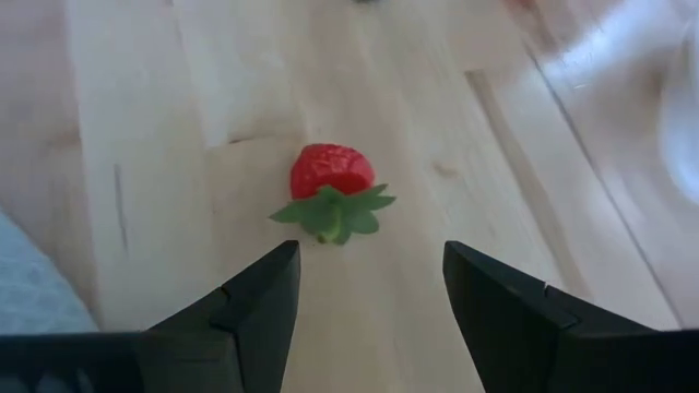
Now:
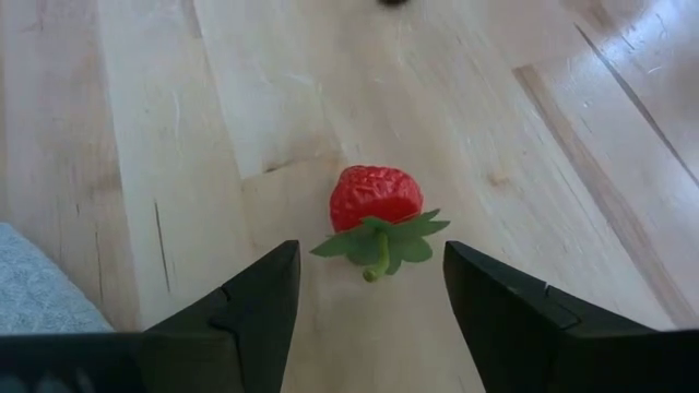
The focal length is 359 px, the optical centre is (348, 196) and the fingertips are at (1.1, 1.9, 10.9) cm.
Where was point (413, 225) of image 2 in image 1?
[363, 198]
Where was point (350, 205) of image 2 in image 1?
[308, 177]
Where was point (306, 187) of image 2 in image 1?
[268, 159]
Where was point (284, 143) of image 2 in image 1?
[249, 118]
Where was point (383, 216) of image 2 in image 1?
[337, 188]
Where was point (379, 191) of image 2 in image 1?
[335, 166]
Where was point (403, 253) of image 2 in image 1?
[352, 224]
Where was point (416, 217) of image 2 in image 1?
[366, 191]
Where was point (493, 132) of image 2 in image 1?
[441, 126]
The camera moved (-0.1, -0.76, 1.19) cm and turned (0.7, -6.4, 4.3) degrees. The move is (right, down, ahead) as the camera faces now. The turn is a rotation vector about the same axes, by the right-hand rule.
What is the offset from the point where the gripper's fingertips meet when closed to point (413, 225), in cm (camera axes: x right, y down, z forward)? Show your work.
Same point in image 1: (363, 198)
Lens distortion: small
With the camera's turn undone = (363, 198) rotated by (-0.7, 6.4, -4.3) degrees = (404, 200)
Shift in y = 200 - 225 = -25 px
Pixels from centre = 200 - 196 = 4 px
Depth = (focal length * move down - pixels from centre * move ahead) / shift = (359 * (-0.76) - 4 * 1.19) / (-25) = (-272.84 - 4.76) / (-25) = -277.6 / (-25) = 11.1 cm
Right of the camera = (x - centre x) * depth / focal length = (413 - 348) * 11.1 / 359 = 2.0 cm
Down from the camera = (y - centre y) * depth / focal length = (225 - 196) * 11.1 / 359 = 0.9 cm
Offset = (right, down, depth) - fingertips = (2.0, 0.9, 11.1) - (1.1, 1.9, 10.9) = (0.9, -1.0, 0.2) cm
Would closing now pinch that exact spot? maybe
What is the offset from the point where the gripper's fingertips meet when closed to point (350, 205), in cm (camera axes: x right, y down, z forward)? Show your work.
Same point in image 1: (308, 177)
Lens distortion: small
With the camera's turn undone = (308, 177) rotated by (-0.7, 6.4, -4.3) degrees = (347, 183)
Shift in y = 183 - 205 = -22 px
Pixels from centre = 183 - 196 = -13 px
Depth = (focal length * move down - pixels from centre * move ahead) / shift = (359 * (-0.76) - (-13) * 1.19) / (-22) = (-272.84 - (-15.47)) / (-22) = -257.37 / (-22) = 11.7 cm
Right of the camera = (x - centre x) * depth / focal length = (350 - 348) * 11.7 / 359 = 0.1 cm
Down from the camera = (y - centre y) * depth / focal length = (205 - 196) * 11.7 / 359 = 0.3 cm
Offset = (right, down, depth) - fingertips = (0.1, 0.3, 11.7) - (1.1, 1.9, 10.9) = (-1.0, -1.6, 0.8) cm
Would closing now pinch that exact spot? maybe
